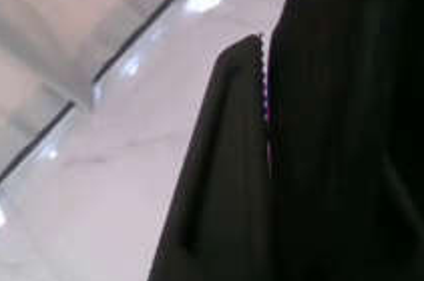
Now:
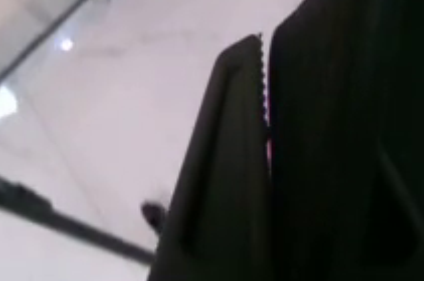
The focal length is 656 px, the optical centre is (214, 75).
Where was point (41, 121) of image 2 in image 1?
[29, 233]
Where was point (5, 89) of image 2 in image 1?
out of view
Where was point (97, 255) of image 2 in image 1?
out of view
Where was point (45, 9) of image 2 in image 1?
[29, 121]
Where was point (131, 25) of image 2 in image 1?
[115, 131]
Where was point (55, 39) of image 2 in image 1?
[40, 150]
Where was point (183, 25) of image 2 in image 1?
[166, 129]
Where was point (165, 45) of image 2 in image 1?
[149, 150]
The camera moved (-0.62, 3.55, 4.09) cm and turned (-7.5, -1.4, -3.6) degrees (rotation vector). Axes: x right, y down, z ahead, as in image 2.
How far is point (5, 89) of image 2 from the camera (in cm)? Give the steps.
Match in image 1: out of view, so can't triangulate
Depth by eye ~ 164.4 cm
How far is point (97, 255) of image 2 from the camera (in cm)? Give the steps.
Match in image 1: out of view, so can't triangulate
Depth by eye ~ 131.5 cm
